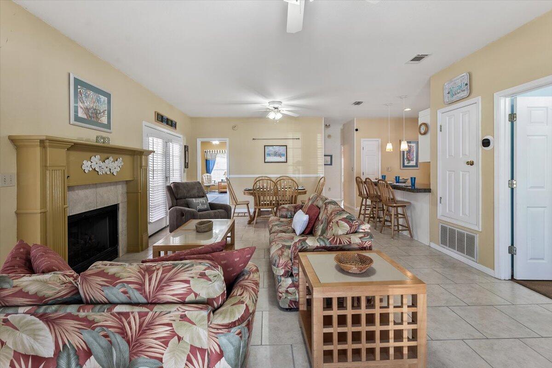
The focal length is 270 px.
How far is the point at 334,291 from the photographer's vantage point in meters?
1.43

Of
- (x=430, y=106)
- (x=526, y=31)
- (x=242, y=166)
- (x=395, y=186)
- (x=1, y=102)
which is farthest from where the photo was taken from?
(x=242, y=166)

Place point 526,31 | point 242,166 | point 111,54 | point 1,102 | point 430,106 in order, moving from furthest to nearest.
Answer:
point 242,166, point 430,106, point 111,54, point 526,31, point 1,102

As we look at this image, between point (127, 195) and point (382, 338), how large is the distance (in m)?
3.69

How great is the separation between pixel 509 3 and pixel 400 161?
546 cm

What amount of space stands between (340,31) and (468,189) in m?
2.43

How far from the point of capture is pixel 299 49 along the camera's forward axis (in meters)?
3.11

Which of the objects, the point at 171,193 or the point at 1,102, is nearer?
the point at 1,102

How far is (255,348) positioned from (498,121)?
3.27 meters

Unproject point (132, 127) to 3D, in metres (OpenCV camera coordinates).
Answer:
(-2.23, -0.88, 4.18)

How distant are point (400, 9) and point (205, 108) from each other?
15.3 ft

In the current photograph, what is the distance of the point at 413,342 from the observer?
1477mm

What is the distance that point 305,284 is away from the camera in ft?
6.43

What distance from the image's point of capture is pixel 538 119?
9.15 ft

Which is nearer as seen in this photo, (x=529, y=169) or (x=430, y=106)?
(x=529, y=169)

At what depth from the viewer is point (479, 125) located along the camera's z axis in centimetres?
312

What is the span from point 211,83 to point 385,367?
421 cm

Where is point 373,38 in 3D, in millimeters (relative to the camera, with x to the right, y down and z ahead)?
(1043, -1554, 2863)

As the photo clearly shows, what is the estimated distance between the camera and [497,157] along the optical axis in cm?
290

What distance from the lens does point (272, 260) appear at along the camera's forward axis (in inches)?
90.6

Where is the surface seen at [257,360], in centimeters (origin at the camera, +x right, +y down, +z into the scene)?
(-11, 109, 166)

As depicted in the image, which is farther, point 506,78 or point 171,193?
point 171,193

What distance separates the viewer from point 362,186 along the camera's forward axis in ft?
19.4
